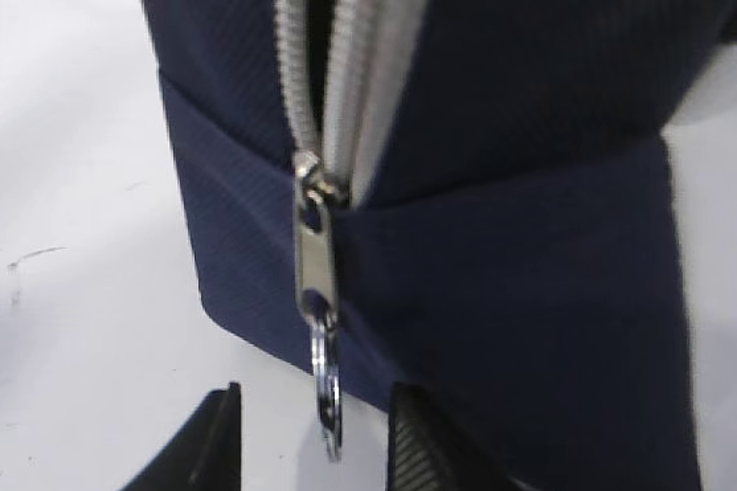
- Exercise: find the lateral displacement from the fingertips to the zipper. In inches, please. Format: JSON Positive means right.
- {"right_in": 0.2}
- Find the depth of the zipper. In inches, please. Format: JSON
- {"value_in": 3.1}
